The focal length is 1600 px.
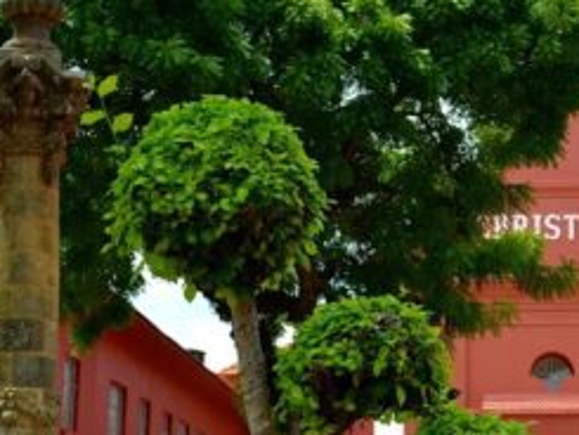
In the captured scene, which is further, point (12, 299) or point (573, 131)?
point (573, 131)

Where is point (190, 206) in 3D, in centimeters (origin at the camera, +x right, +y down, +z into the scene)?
(-71, -8, 1151)

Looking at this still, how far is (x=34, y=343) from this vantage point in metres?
10.2

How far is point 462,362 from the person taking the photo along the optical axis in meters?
28.3

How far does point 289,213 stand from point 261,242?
0.29 metres

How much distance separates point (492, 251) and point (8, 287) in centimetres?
805

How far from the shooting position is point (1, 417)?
10071 millimetres

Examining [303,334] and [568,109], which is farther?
[568,109]

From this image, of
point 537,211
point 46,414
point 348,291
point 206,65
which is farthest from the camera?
point 537,211

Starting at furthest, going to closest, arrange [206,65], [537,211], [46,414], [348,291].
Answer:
[537,211] > [348,291] > [206,65] > [46,414]

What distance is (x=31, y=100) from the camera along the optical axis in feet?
34.0

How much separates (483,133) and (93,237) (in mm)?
4423

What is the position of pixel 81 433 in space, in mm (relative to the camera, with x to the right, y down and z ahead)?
(-3195, 3332, 25114)

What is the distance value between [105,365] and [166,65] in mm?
13132

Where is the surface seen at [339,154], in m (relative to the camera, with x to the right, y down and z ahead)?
(0.49, -0.62, 15.76)

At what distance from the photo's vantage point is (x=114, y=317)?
1811cm

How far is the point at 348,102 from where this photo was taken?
15.8m

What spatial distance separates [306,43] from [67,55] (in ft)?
7.43

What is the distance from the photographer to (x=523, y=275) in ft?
59.1

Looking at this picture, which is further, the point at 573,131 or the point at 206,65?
the point at 573,131

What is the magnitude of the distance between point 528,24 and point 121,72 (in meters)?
4.45

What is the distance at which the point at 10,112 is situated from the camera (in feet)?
34.1

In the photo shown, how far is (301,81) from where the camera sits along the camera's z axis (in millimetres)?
14930
